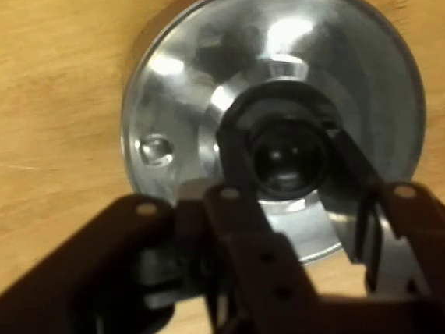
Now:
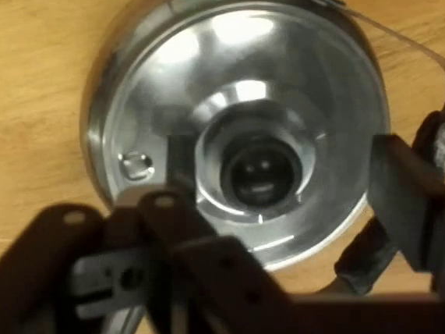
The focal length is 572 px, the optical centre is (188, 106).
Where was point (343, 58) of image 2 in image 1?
moved
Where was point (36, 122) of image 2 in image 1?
[57, 76]
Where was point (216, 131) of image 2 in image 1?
moved
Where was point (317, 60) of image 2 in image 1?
moved
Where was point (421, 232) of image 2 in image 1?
on the gripper
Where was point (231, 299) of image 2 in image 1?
on the gripper
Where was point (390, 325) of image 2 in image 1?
on the gripper
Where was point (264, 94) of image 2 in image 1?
moved
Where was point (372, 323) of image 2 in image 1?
on the gripper
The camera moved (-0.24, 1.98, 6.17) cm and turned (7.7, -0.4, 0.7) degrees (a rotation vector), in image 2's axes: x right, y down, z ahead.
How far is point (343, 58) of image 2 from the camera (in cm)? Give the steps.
In image 1: it moved, so can't triangulate
Estimated depth: about 17.8 cm
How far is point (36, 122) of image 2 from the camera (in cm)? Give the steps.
In image 1: (57, 76)
Lens distortion: small
With the camera's turn undone = (57, 76) rotated by (-7.7, 0.4, -0.7) degrees = (61, 155)
Parallax in y = 155 - 122 = 33 px
Pixels from centre = 155 - 106 = 49 px
Depth = (focal length * move down - pixels from centre * move ahead) / parallax = (572 * 1.98 - 49 * 6.17) / 33 = (1132.56 - 302.33) / 33 = 830.23 / 33 = 25.2 cm
